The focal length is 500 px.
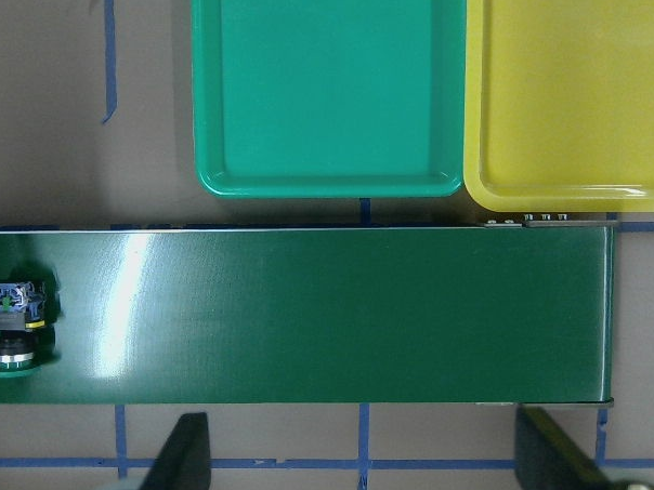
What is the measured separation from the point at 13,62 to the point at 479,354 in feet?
1.674

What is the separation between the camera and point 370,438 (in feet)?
1.667

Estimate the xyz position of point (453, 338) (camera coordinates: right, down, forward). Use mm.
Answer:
(107, 79, 428)

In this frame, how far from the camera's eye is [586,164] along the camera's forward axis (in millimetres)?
484

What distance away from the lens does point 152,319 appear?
0.430 m

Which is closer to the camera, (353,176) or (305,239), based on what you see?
(305,239)

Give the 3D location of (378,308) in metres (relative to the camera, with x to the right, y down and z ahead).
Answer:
(0.043, 0.054, 0.427)

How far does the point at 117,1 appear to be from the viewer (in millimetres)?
472

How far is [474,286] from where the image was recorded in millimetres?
424

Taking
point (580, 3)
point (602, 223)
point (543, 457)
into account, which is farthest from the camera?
point (580, 3)

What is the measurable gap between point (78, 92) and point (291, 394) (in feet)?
1.145

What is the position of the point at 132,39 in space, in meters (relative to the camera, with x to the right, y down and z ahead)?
(-0.185, -0.196, 0.476)

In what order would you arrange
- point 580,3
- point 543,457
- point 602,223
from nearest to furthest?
point 543,457 → point 602,223 → point 580,3

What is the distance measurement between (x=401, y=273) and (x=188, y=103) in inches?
10.16

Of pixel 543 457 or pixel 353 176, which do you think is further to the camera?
pixel 353 176

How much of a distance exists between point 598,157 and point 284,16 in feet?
1.074

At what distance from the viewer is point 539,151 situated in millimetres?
483

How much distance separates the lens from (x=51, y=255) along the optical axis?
42.5 centimetres

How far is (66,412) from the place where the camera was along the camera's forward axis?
50.9 cm

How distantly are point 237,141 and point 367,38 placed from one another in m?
0.156

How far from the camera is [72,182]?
48.8 centimetres

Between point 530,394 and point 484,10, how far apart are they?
1.144 feet

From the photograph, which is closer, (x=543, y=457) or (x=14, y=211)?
(x=543, y=457)
